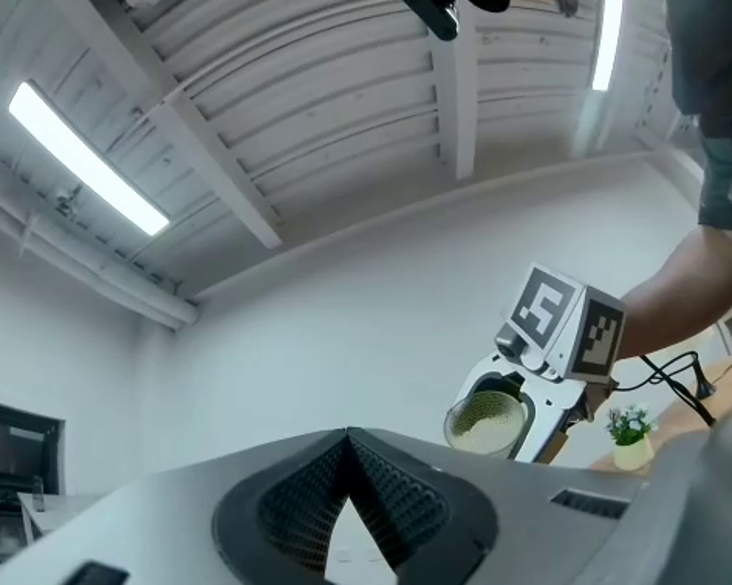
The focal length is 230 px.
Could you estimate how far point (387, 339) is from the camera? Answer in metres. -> 1.36
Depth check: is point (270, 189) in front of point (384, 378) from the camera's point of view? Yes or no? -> no
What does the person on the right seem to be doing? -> They seem to be using a hand-held gripper to hold a clear, round container.
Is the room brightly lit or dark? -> Brightly lit
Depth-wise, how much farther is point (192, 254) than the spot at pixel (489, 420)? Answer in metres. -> 1.49
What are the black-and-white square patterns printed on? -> A white block on the hand-held gripper
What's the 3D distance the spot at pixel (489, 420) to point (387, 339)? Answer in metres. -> 1.16
